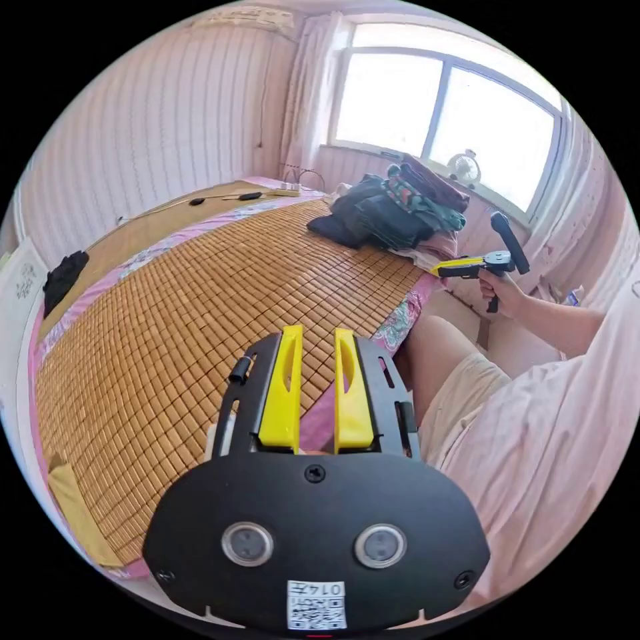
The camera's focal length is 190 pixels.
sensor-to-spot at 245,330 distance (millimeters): 452
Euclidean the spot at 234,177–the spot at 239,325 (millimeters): 2067
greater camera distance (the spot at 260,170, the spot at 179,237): spot at 260,170
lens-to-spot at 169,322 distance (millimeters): 436
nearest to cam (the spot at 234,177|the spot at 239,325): spot at 239,325
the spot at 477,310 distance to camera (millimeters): 1551
